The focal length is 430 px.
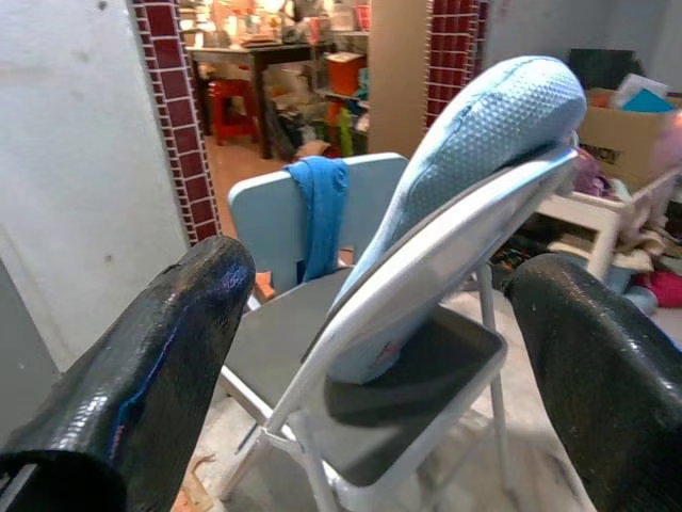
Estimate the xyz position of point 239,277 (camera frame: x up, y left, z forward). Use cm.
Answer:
(-0.5, 2.2, 9.3)

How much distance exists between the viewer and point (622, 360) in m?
0.066

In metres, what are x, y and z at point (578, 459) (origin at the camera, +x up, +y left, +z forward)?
(-0.036, -0.042, 0.075)

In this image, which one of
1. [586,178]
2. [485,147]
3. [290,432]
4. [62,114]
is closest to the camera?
[485,147]

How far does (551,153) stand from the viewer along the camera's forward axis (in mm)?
432

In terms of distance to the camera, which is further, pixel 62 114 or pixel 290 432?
pixel 62 114

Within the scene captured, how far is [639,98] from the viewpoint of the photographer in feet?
4.280

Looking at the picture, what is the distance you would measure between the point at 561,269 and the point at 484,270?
2.344ft

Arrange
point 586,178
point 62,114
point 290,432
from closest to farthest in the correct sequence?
point 290,432 < point 62,114 < point 586,178

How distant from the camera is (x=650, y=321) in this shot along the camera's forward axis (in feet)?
0.231

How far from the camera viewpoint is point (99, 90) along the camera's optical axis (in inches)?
29.11

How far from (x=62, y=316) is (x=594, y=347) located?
3.133 feet

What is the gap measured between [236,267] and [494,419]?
35.49 inches

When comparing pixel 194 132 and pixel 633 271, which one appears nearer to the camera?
pixel 194 132

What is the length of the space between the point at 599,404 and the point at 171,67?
88.1 cm

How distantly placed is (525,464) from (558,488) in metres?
0.072

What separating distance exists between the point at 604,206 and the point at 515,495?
804mm

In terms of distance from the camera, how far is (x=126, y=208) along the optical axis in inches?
32.93

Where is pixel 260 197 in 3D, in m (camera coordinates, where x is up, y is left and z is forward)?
(0.098, 0.140, 0.764)

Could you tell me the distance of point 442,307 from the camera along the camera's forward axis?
79.3cm

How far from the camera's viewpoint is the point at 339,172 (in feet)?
2.599

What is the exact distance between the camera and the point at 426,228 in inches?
13.11
